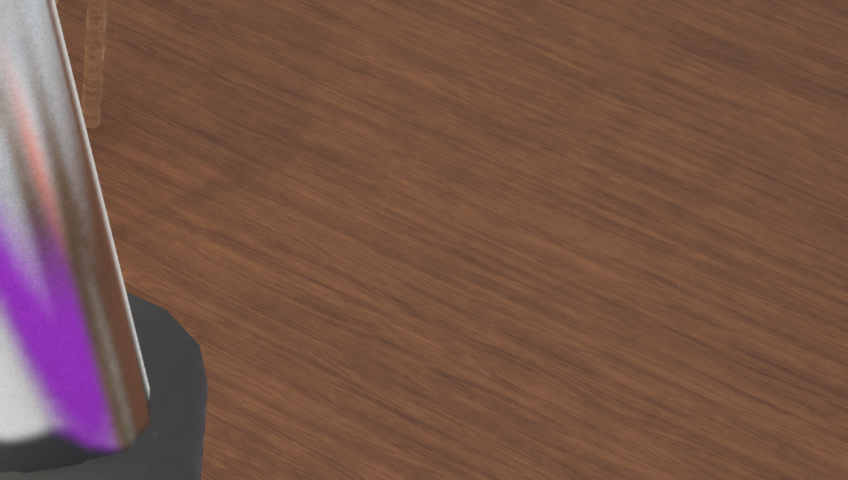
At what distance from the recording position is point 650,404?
2.085 m

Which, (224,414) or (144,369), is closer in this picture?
(144,369)

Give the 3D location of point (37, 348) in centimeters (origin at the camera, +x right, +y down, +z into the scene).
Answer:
(-10.4, 2.9, 40.6)

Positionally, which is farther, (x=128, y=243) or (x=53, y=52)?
(x=128, y=243)

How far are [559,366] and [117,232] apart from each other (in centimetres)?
65.5

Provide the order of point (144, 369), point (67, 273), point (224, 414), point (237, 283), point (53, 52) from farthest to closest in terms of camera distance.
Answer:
point (237, 283) → point (224, 414) → point (144, 369) → point (67, 273) → point (53, 52)

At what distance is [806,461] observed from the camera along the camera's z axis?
2057mm

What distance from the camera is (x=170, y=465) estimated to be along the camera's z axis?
465 mm

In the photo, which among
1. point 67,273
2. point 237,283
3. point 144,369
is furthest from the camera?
point 237,283

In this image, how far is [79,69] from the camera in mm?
2425

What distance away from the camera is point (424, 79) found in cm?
259.1

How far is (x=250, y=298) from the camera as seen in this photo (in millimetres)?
2095

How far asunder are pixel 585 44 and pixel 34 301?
96.29 inches

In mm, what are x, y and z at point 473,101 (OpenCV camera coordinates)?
(84, -236, 2568)

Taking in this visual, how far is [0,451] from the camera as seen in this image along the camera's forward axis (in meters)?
0.427

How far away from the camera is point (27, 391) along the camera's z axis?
414 millimetres

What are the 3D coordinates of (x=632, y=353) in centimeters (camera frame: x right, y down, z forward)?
(29.9, 16.3, 215.8)

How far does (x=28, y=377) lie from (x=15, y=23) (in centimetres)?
10.6

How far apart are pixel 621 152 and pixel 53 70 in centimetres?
220.5

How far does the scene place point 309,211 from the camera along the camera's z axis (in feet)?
7.423

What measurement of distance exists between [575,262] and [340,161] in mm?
403

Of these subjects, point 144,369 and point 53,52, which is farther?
point 144,369

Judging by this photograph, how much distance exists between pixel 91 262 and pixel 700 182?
7.139 ft
